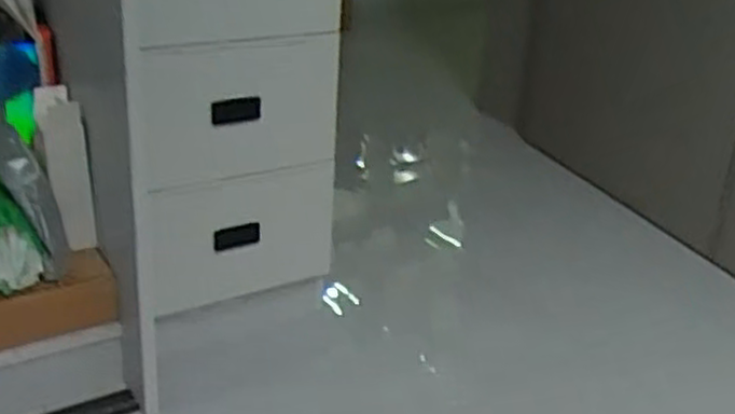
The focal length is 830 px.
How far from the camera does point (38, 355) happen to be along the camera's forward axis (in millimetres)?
1118

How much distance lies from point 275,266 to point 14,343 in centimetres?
37.1

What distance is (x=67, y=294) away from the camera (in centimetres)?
106.5

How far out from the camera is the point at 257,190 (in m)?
1.180

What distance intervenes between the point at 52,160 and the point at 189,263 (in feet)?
0.780

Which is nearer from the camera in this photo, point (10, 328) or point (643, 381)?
point (10, 328)

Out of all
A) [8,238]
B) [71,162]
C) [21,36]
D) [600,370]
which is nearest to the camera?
[8,238]

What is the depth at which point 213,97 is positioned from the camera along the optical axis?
1087 mm

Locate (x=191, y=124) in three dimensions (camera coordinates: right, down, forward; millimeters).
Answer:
(-234, -110, 1095)

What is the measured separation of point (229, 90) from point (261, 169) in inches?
5.04

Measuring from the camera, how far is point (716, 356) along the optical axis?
4.572 ft

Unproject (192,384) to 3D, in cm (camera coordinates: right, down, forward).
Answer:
(-26.1, 26.4, 123.7)

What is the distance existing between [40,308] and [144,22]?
38.9 cm

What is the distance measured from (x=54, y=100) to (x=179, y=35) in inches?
8.93

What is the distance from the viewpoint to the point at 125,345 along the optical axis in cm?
115.0

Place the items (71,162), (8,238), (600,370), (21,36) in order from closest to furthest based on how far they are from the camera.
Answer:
1. (8,238)
2. (71,162)
3. (21,36)
4. (600,370)

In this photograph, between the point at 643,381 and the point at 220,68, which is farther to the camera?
the point at 643,381

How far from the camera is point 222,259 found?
1.214 metres

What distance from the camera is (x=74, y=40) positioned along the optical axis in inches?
51.00

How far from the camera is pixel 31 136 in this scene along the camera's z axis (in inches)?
45.84

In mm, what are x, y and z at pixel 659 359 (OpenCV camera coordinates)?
(493, 258, 1410)

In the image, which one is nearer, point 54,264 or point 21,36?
point 54,264

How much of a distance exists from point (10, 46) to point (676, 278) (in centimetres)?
120.7
